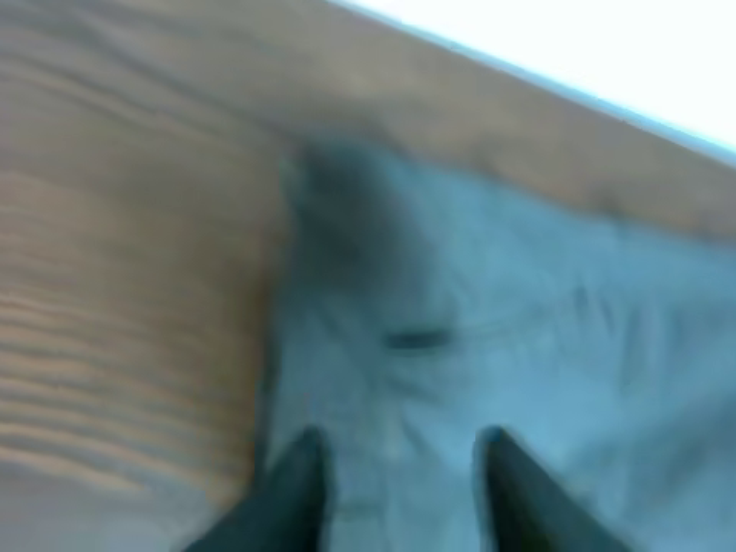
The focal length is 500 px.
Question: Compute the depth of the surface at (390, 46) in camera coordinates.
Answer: 38 cm

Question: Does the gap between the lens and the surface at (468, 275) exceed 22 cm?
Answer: yes

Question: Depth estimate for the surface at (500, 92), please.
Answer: 39 cm

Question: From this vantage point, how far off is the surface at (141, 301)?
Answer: 27 cm

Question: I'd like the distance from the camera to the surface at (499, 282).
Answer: 33 cm

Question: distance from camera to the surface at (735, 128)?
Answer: 42 cm

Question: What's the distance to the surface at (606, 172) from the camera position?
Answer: 40 cm

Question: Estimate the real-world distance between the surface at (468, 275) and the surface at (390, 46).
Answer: 19 cm

